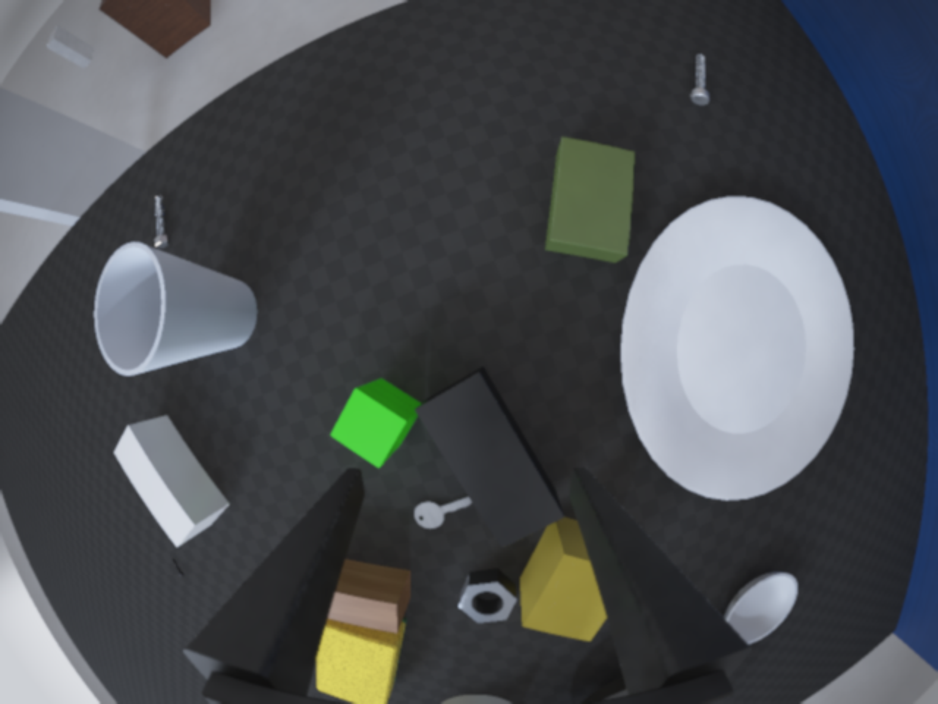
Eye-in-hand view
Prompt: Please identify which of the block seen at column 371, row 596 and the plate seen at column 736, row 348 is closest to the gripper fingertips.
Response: block

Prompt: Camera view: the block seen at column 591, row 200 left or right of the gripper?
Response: right

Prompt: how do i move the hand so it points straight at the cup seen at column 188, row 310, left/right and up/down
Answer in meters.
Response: 0.164 to the left, 0.037 up

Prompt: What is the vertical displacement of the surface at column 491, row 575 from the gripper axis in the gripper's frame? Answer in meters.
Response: 0.169 down

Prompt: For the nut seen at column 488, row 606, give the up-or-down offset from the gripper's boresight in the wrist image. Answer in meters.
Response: 0.201 down

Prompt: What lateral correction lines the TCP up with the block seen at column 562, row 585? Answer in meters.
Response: 0.059 to the right

